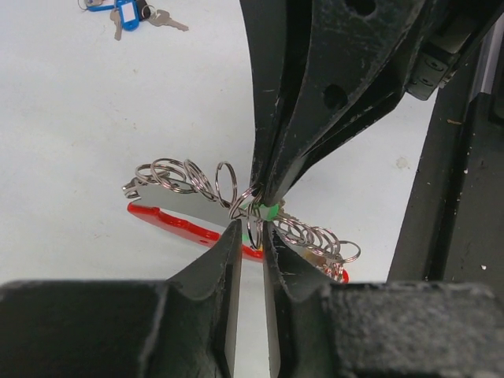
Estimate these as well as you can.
**Would pulling the plain silvery key near (160, 19) to the right bring it closer to the centre of the photo?**
yes

**Does dragging the plain silvery key near (160, 19) rightward take it away from the middle of the image?**
no

